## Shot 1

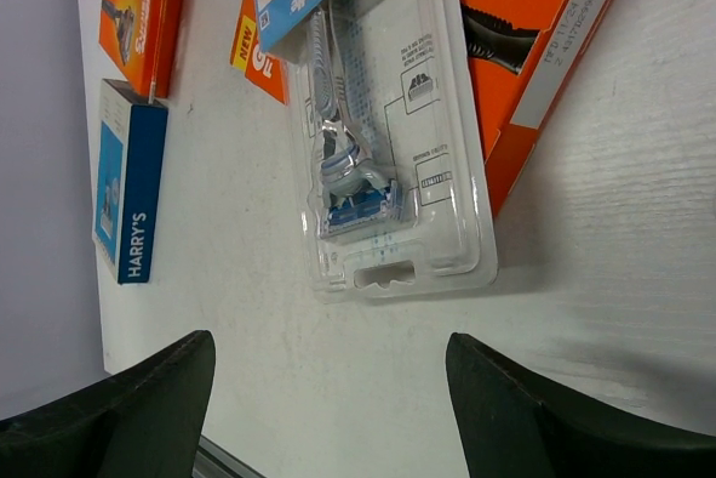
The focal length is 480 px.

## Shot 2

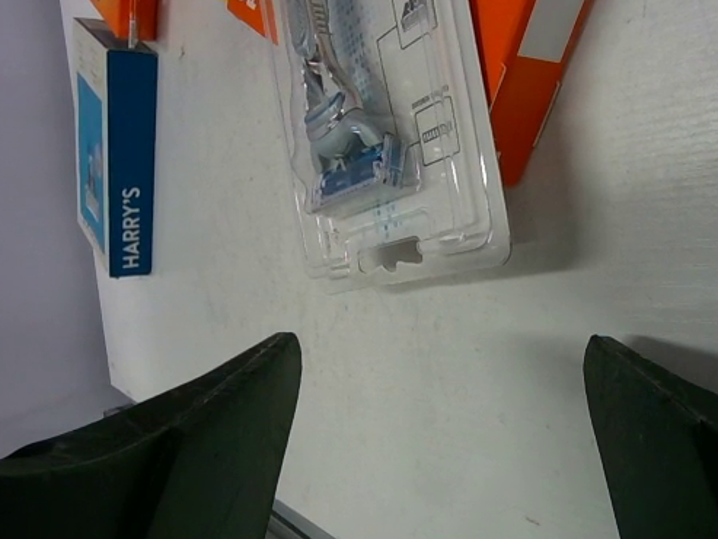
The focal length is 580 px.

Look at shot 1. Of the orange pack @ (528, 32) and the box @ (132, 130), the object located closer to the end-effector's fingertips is the orange pack.
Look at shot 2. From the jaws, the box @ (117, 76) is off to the left as seen in the photo.
